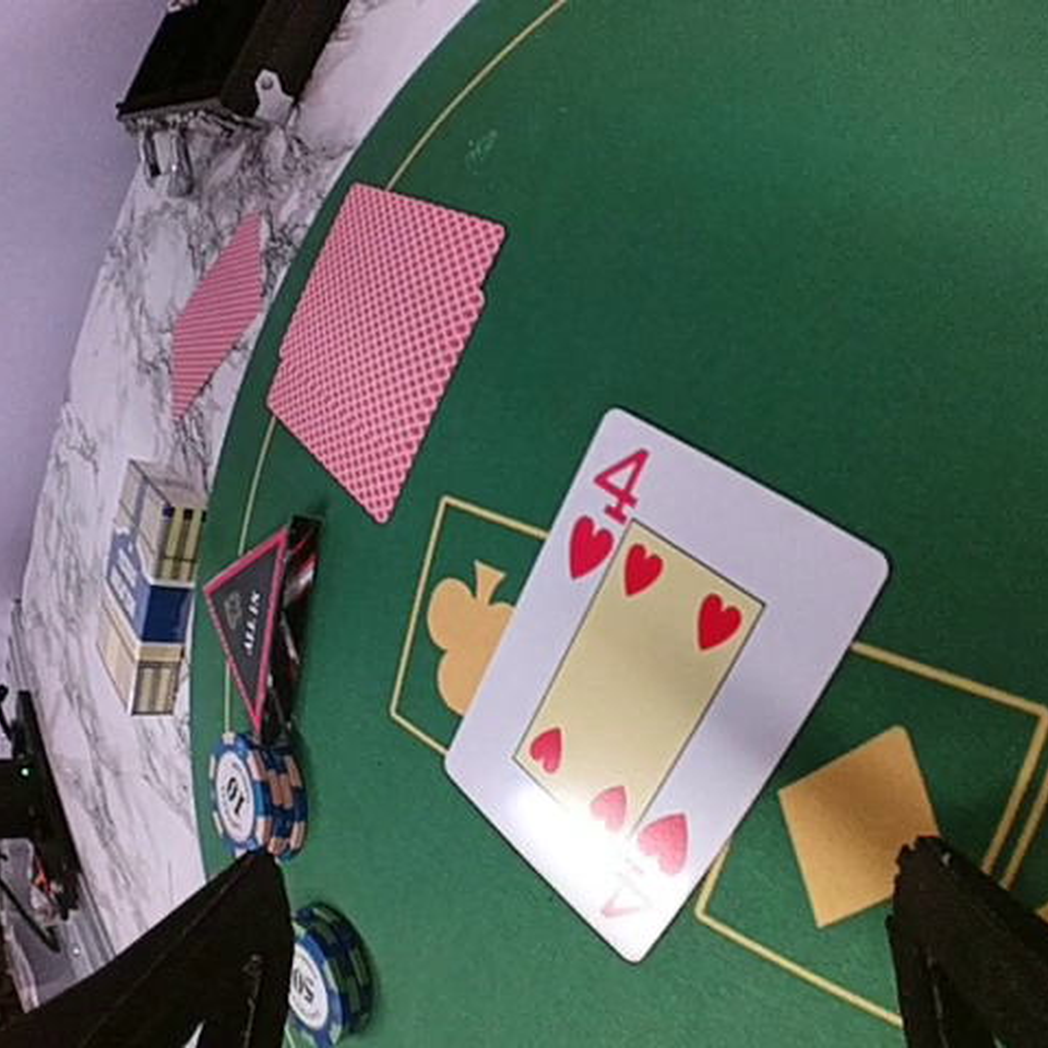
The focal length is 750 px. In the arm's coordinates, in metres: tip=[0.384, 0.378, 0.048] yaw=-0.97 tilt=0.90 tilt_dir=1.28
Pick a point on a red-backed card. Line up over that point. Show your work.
Red-backed card: pixel (383, 322)
Spot straight below the gripper: (714, 850)
Gap right in the image: about -0.095 m
Gap up in the image: about 0.125 m
Image right, in the arm's axes = (cos(yaw), sin(yaw)) = (cos(-0.97), sin(-0.97)) = (0.565, -0.825)
Image up, in the arm's axes = (-sin(yaw), cos(yaw)) = (0.825, 0.565)
Move = gap right * image right + gap up * image up = -0.095 * (0.565, -0.825) + 0.125 * (0.825, 0.565) = (0.049, 0.149) m
New position = tip + move = (0.384, 0.378) + (0.049, 0.149) = (0.433, 0.527) m
Distance to move = sqrt(0.049^2 + 0.149^2) = 0.157 m
Lined up before moving (within 0.02 m)? 0.157 >= 0.02, so no
